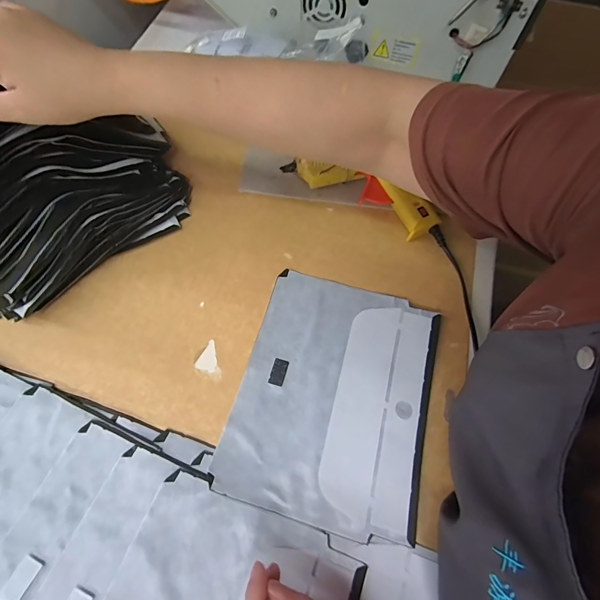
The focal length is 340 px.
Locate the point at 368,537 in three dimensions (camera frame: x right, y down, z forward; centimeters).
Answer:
(6.2, 21.5, 30.7)

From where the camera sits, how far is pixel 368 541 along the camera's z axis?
1.005 feet

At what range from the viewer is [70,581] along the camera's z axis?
0.930 feet

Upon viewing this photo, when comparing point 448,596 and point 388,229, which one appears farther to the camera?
point 388,229

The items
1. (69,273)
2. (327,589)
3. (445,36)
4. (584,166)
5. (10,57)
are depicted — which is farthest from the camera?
(445,36)

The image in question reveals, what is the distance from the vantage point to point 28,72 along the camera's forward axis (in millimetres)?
242

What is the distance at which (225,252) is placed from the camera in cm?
43.7

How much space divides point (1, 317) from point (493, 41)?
2.642 feet

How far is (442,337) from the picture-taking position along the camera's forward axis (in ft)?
1.29

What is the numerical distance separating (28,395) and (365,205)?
452 millimetres

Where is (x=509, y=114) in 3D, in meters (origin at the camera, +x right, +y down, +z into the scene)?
(0.136, -0.120, 0.220)

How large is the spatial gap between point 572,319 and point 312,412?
0.779 ft

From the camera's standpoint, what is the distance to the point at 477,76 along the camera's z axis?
0.61 m

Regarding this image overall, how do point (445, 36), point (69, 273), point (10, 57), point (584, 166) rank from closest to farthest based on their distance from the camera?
point (584, 166) < point (10, 57) < point (69, 273) < point (445, 36)

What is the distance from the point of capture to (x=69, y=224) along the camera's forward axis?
0.38 metres

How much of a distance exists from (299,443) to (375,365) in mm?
116

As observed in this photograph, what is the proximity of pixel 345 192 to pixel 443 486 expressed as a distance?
1.196 ft

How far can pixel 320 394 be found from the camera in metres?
0.36

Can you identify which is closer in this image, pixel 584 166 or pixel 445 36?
pixel 584 166

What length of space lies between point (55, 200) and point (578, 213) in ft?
1.54

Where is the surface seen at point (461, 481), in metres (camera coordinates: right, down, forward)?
(0.128, 0.144, 0.269)

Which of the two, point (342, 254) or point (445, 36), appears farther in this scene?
point (445, 36)

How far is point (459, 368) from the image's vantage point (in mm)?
379
